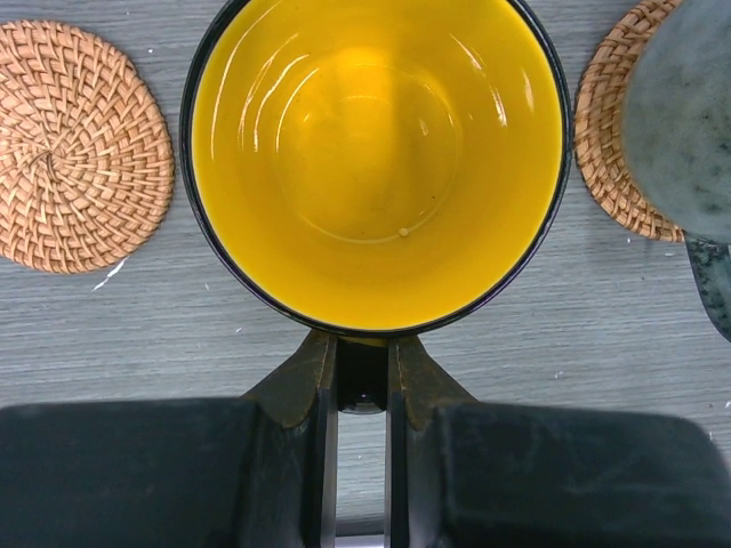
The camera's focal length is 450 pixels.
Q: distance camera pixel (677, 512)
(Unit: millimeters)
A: 30
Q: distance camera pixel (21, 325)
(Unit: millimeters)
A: 203
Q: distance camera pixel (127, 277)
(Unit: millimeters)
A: 199
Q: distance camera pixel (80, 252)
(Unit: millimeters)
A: 191
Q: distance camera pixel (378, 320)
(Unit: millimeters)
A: 108
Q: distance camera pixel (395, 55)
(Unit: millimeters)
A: 128
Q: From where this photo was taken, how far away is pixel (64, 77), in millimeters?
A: 174
